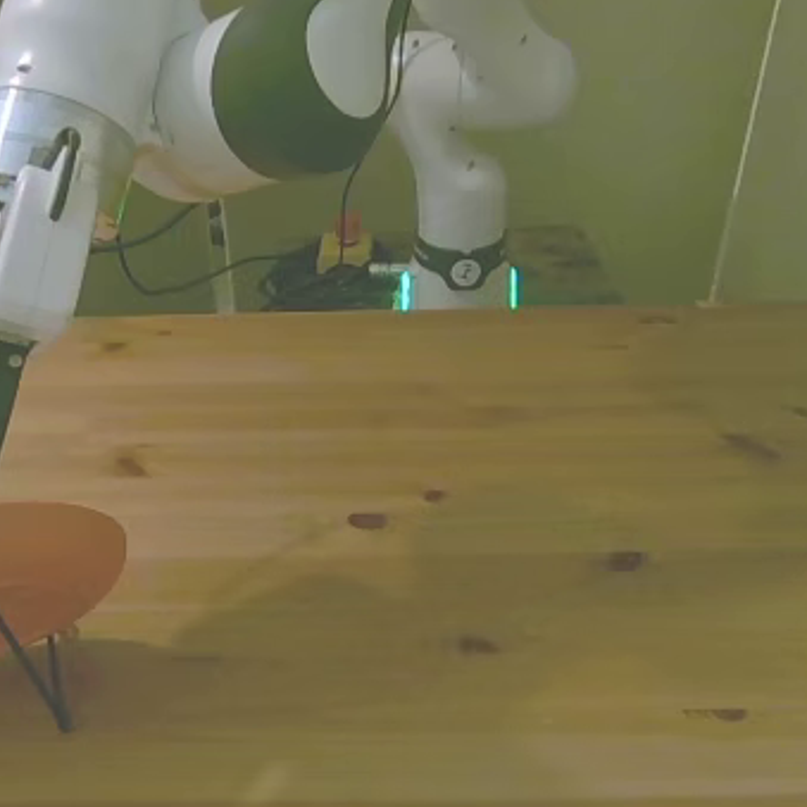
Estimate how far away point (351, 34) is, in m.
0.483
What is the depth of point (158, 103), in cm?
52.0
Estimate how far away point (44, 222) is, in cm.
39.3
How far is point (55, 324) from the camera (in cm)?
39.4
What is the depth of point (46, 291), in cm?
38.8
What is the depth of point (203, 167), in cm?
52.4
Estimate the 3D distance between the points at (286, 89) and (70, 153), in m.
0.124
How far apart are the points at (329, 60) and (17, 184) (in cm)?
17.0
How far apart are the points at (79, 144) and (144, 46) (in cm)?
11.4
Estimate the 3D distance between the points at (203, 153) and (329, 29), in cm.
9.7
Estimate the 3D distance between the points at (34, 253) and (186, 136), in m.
0.157
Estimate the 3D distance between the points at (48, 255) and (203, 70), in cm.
16.3
